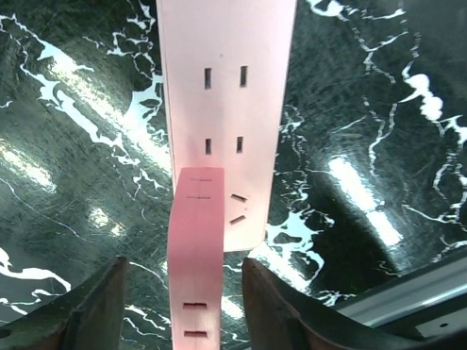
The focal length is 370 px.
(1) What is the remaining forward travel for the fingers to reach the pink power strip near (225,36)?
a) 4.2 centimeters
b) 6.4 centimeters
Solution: a)
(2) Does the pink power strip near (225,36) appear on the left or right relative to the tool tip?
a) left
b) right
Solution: b)
